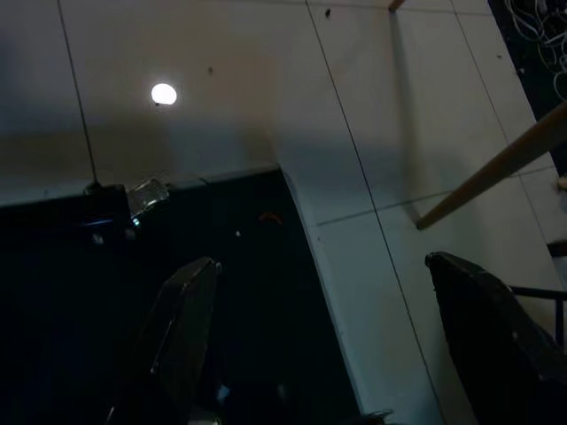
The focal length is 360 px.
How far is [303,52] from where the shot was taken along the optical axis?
0.91 m

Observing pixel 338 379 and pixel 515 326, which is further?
pixel 338 379

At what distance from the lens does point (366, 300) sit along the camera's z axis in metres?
0.85

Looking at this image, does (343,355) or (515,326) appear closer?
(515,326)

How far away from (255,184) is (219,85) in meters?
0.24

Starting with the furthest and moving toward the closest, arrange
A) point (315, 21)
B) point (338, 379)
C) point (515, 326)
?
point (315, 21), point (338, 379), point (515, 326)

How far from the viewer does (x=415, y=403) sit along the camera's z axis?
2.703ft

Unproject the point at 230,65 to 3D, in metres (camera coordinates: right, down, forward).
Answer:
(-0.130, -0.336, 0.830)

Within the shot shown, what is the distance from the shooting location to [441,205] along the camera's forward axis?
85.4 cm

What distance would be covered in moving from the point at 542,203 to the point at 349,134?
762mm

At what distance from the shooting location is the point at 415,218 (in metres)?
0.95

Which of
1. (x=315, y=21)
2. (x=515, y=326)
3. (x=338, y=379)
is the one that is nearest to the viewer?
(x=515, y=326)

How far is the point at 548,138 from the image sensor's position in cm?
56.4

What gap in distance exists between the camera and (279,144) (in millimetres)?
838

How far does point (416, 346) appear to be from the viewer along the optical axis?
87.2 cm

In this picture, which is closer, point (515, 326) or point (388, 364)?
point (515, 326)

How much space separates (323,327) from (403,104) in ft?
2.09

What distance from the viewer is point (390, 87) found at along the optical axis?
3.273 feet

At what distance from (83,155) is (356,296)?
0.63 meters

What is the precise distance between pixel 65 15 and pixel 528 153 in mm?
883

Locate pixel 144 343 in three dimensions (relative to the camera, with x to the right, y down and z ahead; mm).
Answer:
(-28, 26, 72)

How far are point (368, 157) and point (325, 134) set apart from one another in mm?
126

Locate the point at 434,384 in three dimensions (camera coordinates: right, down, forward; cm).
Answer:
(35.1, 41.3, 85.9)
